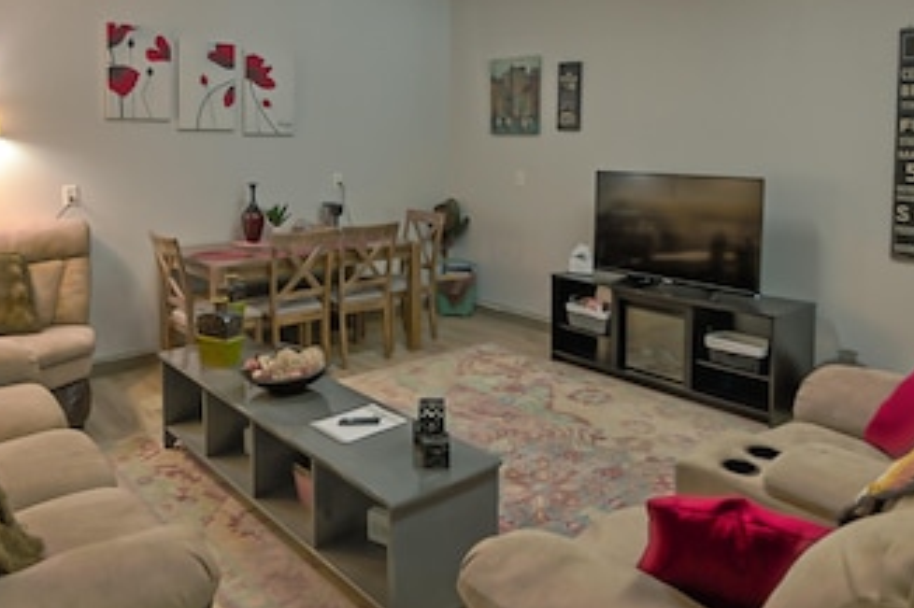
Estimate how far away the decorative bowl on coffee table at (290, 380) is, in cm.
296.5
